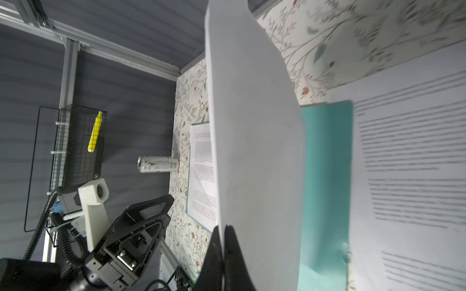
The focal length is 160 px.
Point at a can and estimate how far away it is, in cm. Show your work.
Position in the image: (149, 164)
Opposite edges: (137, 164), (178, 164)
Apparent size = 178 - 137 = 41 px
Actual size ~ 14.8 cm
Depth = focal length * actual size / apparent size = 160 * 14.8 / 41 = 57.8 cm
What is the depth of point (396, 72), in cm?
19.9
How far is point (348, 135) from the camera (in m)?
0.232
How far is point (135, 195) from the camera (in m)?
0.704
